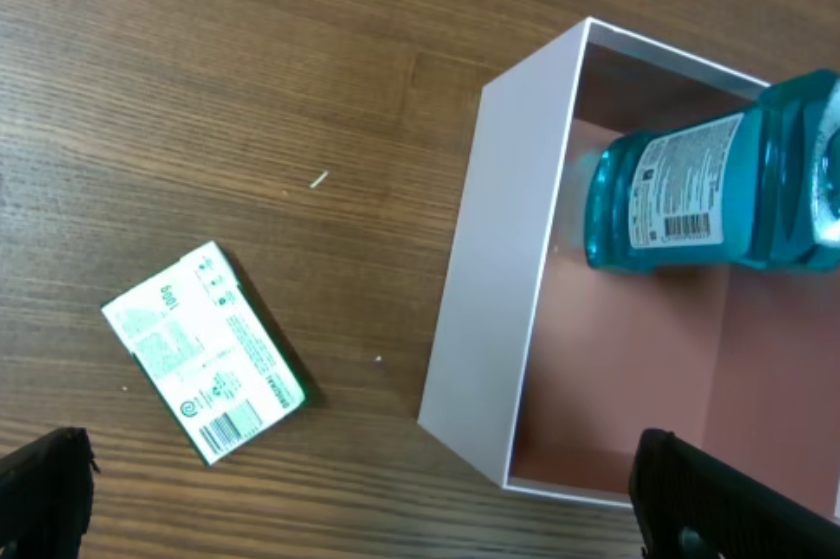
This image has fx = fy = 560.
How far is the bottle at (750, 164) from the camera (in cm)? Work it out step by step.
Real size ≈ 6.7 cm
Edge pixels: (750, 104), (750, 265)
Size in pixels = 265 − 104 = 161 px
Distance from the camera = focal length × real size ÷ size in pixels = 560 × 6.7 ÷ 161 = 23.3 cm
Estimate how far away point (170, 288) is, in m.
0.245
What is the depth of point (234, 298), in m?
0.251
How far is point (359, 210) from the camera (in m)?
0.296
